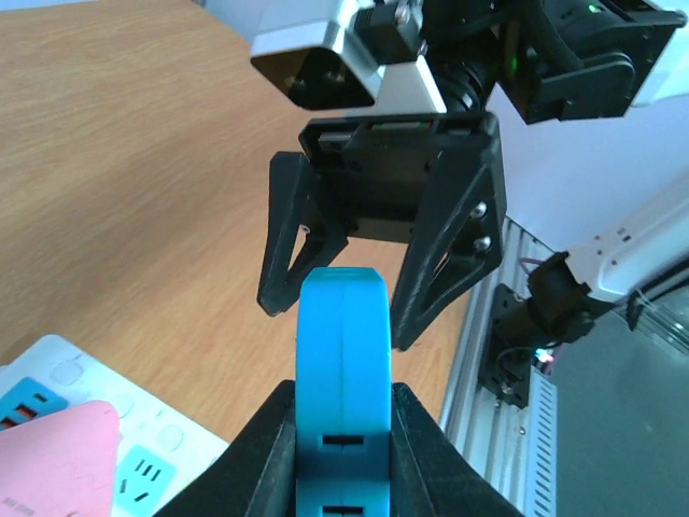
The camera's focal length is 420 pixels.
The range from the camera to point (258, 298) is 7 in.
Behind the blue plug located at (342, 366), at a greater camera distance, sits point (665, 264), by 13 in.
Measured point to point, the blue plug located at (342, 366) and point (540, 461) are 20 in apart.
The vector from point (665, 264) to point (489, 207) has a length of 14 in.
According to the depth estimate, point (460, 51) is 9 in from the camera.
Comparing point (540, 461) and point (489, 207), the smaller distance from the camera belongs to point (489, 207).
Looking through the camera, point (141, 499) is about 10 in away.
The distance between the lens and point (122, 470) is 11 in.
